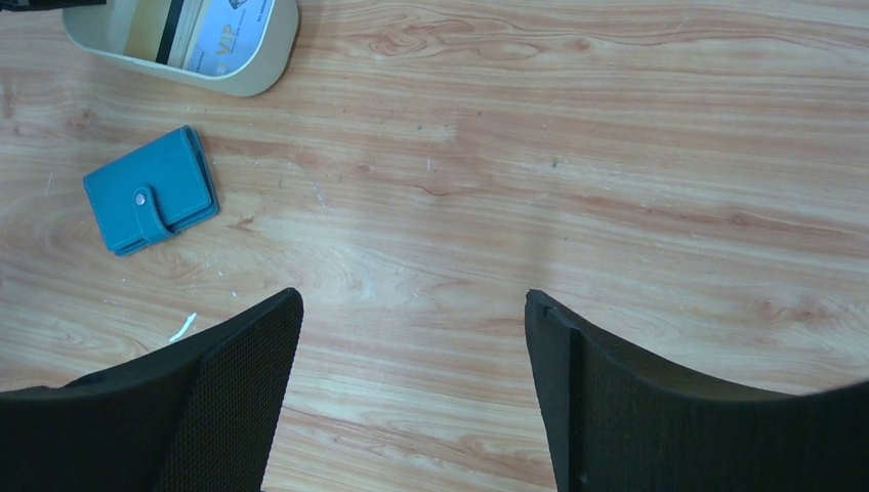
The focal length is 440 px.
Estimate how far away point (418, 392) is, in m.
0.32
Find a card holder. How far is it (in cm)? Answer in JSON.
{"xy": [149, 190], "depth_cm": 35.3}
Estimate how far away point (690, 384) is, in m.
0.07
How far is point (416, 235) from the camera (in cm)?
33.0
